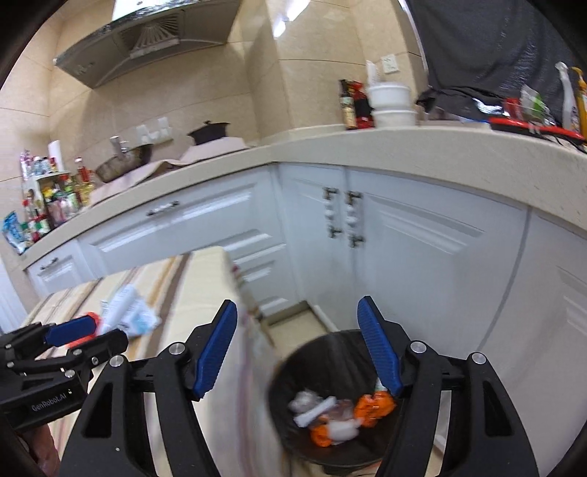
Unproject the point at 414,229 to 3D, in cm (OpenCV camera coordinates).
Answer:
(17.9, -2.7, 30.9)

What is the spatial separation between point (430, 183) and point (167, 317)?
1.307 ft

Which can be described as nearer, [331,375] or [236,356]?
[236,356]

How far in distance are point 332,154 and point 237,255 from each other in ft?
1.813

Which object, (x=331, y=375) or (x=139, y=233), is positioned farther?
(x=139, y=233)

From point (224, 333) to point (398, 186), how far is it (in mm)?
311

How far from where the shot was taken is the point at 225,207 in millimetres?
736

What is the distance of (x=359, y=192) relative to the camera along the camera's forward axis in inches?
15.95

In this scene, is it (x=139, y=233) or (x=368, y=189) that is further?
(x=139, y=233)

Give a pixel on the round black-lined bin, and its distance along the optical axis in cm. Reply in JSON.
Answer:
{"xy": [330, 400], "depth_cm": 35.6}

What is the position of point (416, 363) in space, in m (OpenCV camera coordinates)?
(0.044, 0.043, 0.066)

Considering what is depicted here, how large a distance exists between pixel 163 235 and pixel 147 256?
0.330 feet

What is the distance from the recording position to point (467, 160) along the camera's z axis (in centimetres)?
16.5

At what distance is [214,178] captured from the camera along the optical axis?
26.95 inches

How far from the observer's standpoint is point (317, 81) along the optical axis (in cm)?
74.7

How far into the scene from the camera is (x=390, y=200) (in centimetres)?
33.8

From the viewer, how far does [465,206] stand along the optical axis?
211 mm

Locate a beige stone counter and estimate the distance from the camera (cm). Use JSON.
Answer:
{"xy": [403, 154], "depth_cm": 24.4}

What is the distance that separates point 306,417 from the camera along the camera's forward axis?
1.062ft
